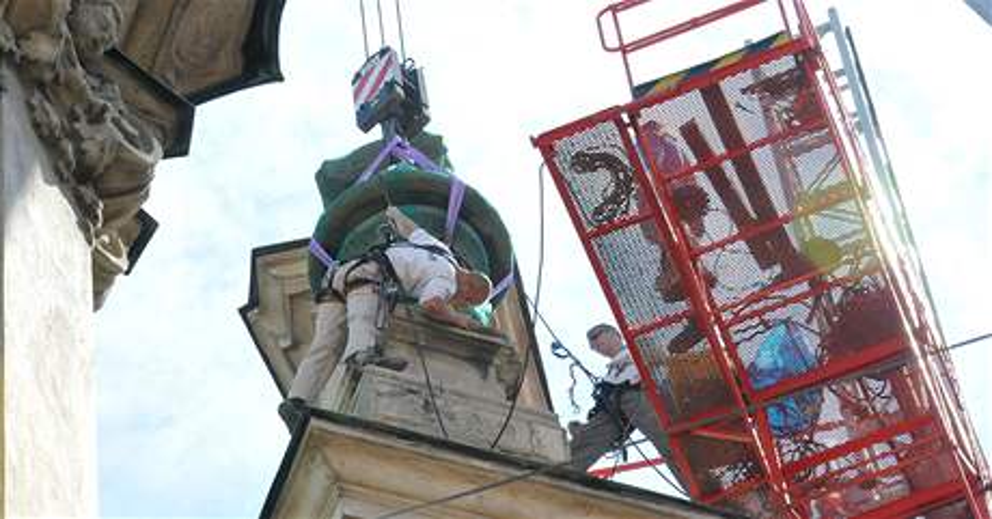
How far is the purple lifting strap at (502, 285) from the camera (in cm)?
1607.8
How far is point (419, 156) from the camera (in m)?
17.812
